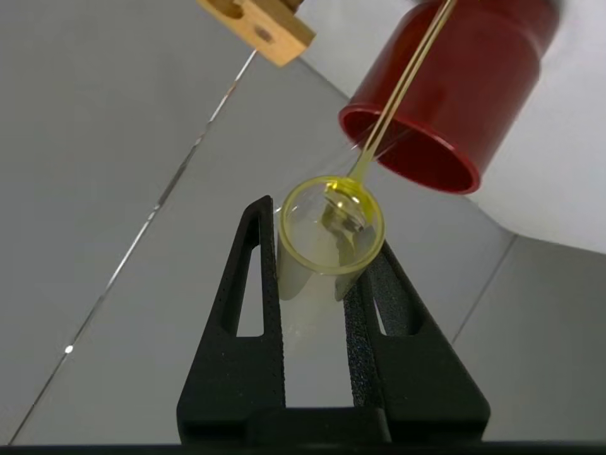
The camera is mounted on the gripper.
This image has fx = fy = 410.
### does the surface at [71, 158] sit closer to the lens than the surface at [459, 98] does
No

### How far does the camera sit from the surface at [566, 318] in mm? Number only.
640

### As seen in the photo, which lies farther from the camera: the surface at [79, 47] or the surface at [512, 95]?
surface at [79, 47]

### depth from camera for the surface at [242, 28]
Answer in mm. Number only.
192

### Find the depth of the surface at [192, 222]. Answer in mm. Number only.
399

